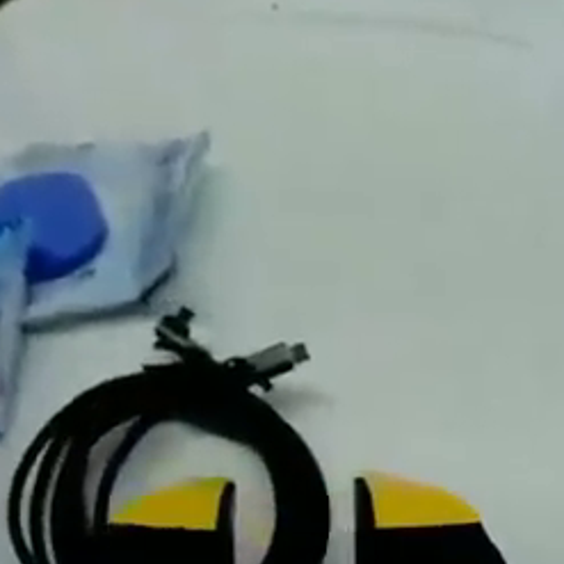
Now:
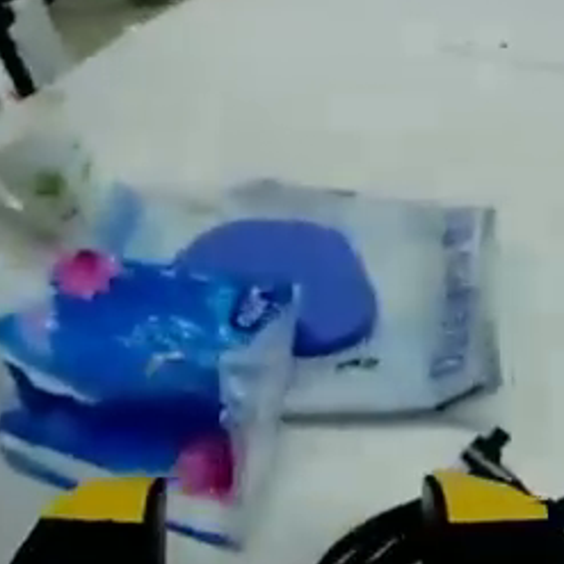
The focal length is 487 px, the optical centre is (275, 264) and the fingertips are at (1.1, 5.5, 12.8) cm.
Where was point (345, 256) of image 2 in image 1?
[85, 195]
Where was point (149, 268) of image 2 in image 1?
out of view
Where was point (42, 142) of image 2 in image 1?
out of view
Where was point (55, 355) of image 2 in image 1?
out of view
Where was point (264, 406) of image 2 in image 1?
[4, 318]
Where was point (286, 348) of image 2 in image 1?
[15, 264]
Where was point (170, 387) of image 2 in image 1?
out of view
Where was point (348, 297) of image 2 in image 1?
[80, 226]
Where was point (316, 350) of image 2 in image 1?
[54, 273]
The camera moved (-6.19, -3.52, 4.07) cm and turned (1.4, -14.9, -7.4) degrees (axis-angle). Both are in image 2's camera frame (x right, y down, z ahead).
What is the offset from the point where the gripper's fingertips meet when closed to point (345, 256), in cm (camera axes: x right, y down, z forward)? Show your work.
In image 1: (85, 195)
Lens distortion: too large to triangulate
Depth ≈ 21.4 cm
Right of the camera = (x - centre x) · depth / focal length = (345 - 275) · 21.4 / 487 = 3.1 cm
Down from the camera = (y - centre y) · depth / focal length = (256 - 264) · 21.4 / 487 = -0.4 cm
From the fingertips = (right, down, depth) - fingertips = (3.1, -0.4, 21.4) - (1.1, 5.5, 12.8) = (2.0, -5.9, 8.6) cm
Between the fingers? no
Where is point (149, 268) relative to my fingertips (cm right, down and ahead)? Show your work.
In image 1: out of view, so can't triangulate
Depth ≈ 22.1 cm
Right of the camera = (x - centre x) · depth / focal length = (149 - 275) · 22.1 / 487 = -5.7 cm
Down from the camera = (y - centre y) · depth / focal length = (268 - 264) · 22.1 / 487 = 0.2 cm
From the fingertips = (right, down, depth) - fingertips = (-5.7, 0.2, 22.1) - (1.1, 5.5, 12.8) = (-6.8, -5.3, 9.3) cm
Between the fingers? no
